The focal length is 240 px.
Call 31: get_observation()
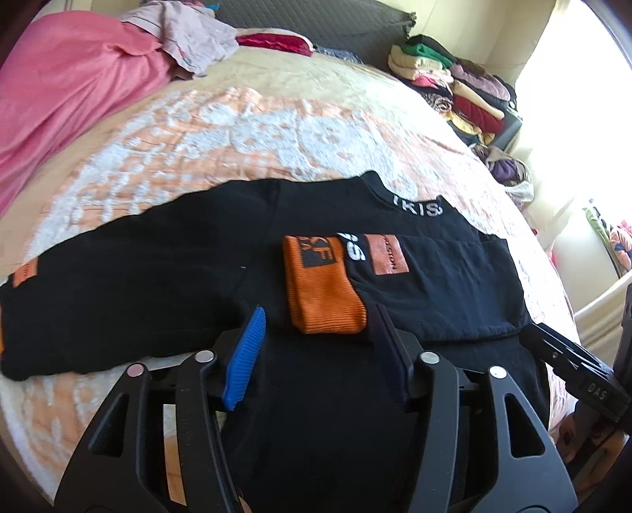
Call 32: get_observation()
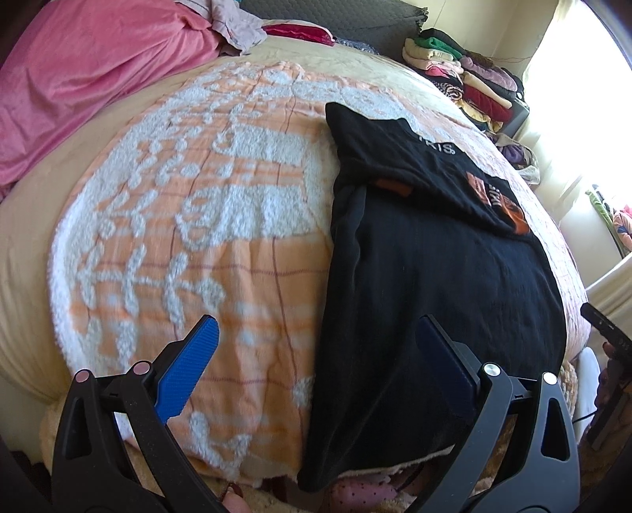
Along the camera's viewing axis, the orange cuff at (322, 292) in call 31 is 18.7 cm out.
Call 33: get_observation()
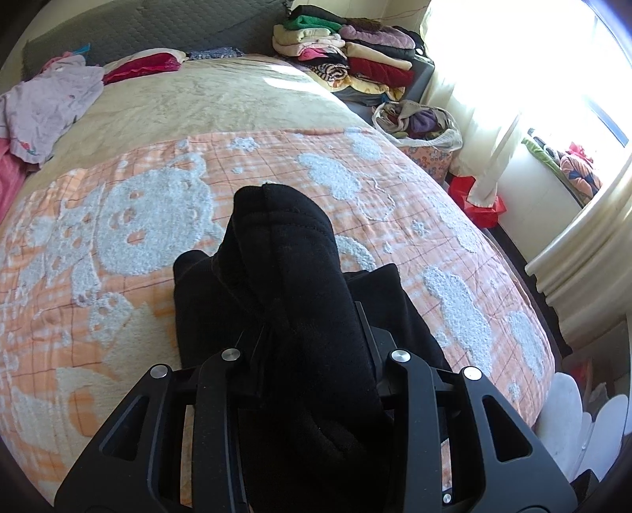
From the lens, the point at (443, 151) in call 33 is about 115.9 cm away.
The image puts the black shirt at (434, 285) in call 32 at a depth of 18.2 cm.
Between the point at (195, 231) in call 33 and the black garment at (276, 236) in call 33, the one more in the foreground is the black garment at (276, 236) in call 33.
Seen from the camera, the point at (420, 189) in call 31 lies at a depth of 36.7 cm.
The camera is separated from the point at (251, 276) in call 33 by 10.5 cm.
